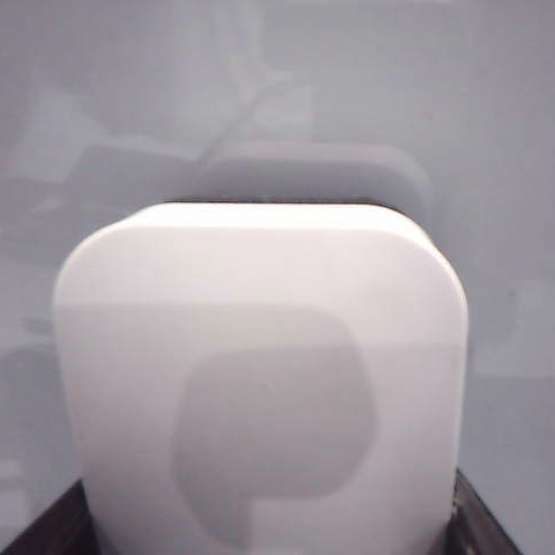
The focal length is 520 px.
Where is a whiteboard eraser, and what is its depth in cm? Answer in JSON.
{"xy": [263, 371], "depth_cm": 8.2}
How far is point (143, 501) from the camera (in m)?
0.087
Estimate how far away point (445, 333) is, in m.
0.080
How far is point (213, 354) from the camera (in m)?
0.081
